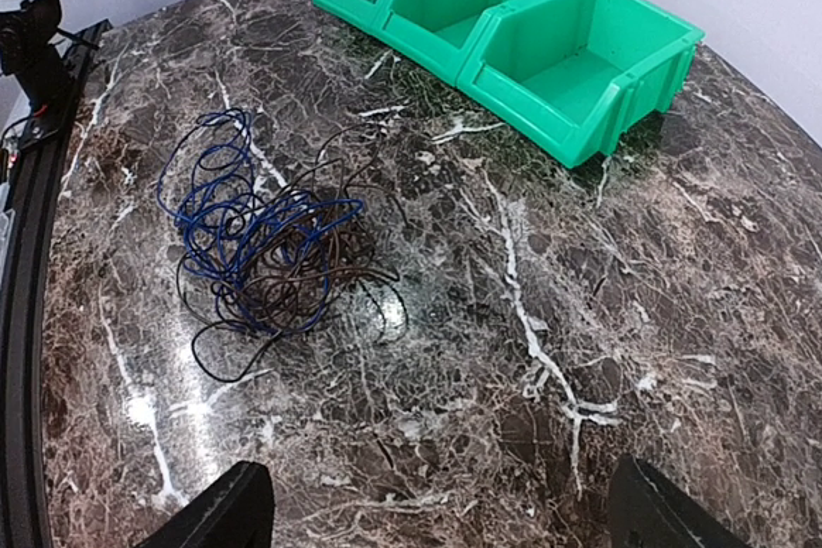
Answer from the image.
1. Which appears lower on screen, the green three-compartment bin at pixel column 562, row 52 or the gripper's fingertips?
the gripper's fingertips
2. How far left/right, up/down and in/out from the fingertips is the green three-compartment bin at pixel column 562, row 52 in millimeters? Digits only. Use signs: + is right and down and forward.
[116, -69, 401]
